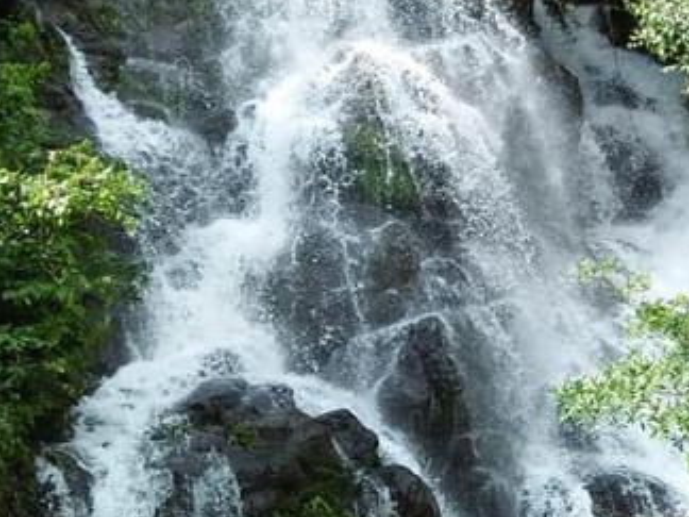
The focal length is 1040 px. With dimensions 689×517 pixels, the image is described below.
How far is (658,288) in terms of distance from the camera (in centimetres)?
1154

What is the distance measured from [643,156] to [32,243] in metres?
8.66

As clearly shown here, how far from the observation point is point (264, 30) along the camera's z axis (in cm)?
1241

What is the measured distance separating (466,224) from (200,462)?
194 inches

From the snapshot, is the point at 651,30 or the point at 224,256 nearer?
the point at 224,256

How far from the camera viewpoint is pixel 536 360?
9950 millimetres

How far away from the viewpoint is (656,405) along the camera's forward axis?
5.83m

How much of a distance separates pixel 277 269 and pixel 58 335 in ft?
9.57

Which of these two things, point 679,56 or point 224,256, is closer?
point 224,256

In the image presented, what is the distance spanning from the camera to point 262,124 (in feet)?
36.1

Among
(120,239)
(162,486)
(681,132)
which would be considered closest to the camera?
(162,486)

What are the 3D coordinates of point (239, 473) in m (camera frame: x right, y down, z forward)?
(-0.65, 1.37, 7.06)

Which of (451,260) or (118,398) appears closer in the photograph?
(118,398)

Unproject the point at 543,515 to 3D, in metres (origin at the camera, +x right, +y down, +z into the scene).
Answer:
(1.58, 2.03, 8.26)

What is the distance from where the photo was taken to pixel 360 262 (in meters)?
9.89

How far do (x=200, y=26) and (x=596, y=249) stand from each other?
17.3 feet

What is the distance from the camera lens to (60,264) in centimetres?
730

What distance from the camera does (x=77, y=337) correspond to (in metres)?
7.42

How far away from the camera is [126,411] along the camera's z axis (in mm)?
7710

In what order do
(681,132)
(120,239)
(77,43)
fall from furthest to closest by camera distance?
(681,132) → (77,43) → (120,239)

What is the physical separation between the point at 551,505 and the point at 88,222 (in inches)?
172

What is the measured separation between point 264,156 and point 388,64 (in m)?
2.18

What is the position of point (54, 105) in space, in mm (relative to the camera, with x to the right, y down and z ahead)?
(-2558, -1398, 9847)
